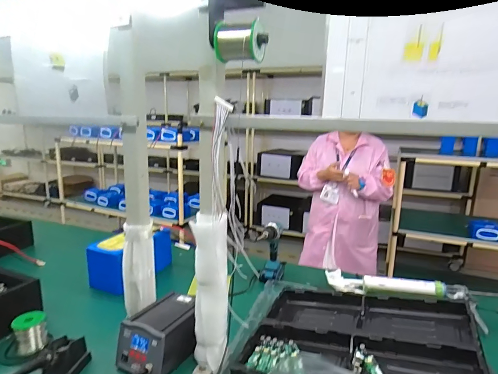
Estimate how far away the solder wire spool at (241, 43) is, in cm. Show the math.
Edges: (212, 39), (269, 39)
Real size ≈ 10.0 cm
Size in pixels = 269 − 212 = 57 px
Focal length ≈ 330 px
Distance = focal length × real size ÷ size in pixels = 330 × 10.0 ÷ 57 = 57.9 cm
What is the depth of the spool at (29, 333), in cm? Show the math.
Edges: (28, 311), (28, 356)
Real size ≈ 11.4 cm
Size in pixels = 356 − 311 = 45 px
Distance = focal length × real size ÷ size in pixels = 330 × 11.4 ÷ 45 = 83.6 cm
